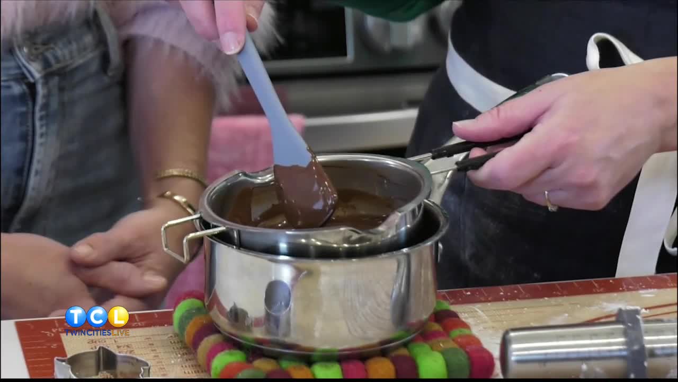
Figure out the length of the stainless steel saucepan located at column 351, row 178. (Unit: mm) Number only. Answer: 327
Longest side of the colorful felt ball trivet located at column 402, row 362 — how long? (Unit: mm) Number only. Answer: 222
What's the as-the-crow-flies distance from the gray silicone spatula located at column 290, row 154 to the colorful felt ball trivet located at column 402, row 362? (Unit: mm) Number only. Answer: 191
